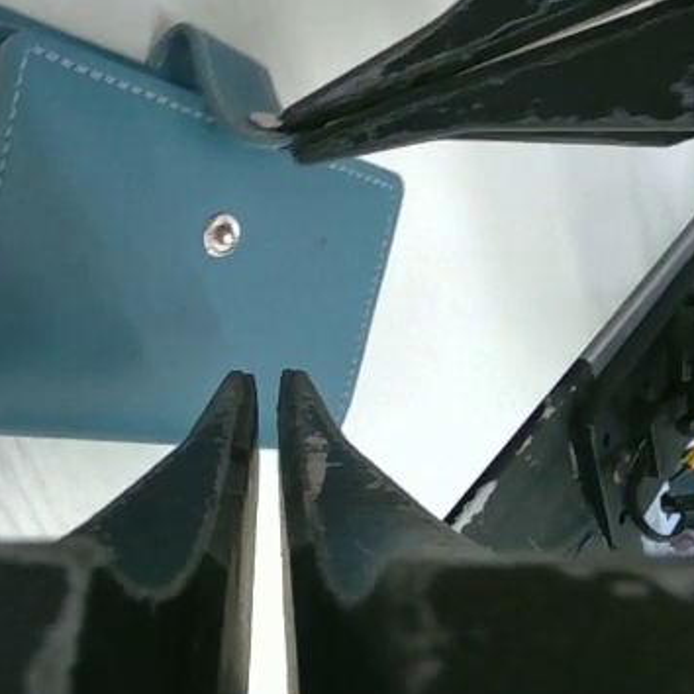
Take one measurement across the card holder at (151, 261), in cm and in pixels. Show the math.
Real size ≈ 8.7 cm
Opposite edges: (119, 438), (199, 32)
Size in the image = √((199 − 119)² + (438 − 32)²) = 414 px
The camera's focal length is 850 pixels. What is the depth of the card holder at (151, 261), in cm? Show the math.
Distance = focal length × real size / size in the image = 850 × 8.7 / 414 = 17.9 cm
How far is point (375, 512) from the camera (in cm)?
8.5
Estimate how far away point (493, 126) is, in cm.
13.4
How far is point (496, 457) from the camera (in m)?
0.306
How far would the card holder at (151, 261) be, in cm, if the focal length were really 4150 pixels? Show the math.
Distance = focal length × real size / size in the image = 4150 × 8.7 / 414 = 87.2 cm
